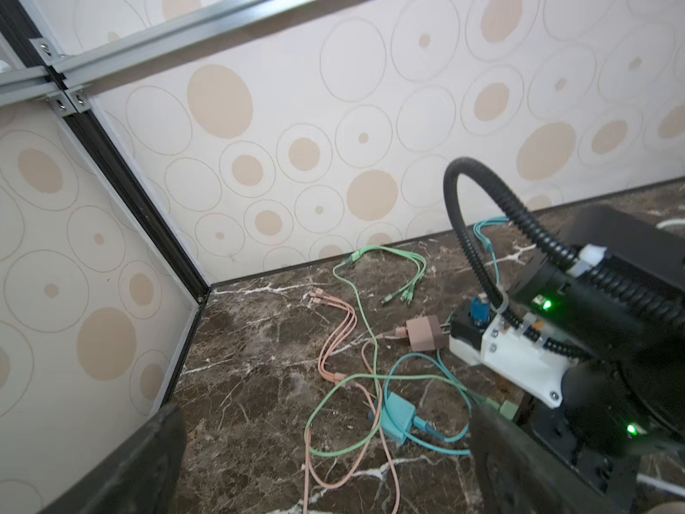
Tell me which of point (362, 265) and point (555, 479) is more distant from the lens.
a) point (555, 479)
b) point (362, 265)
b
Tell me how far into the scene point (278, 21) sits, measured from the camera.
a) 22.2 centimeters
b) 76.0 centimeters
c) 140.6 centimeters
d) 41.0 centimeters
d
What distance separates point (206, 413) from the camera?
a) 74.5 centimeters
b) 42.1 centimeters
b
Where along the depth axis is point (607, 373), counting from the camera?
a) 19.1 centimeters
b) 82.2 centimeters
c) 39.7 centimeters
a
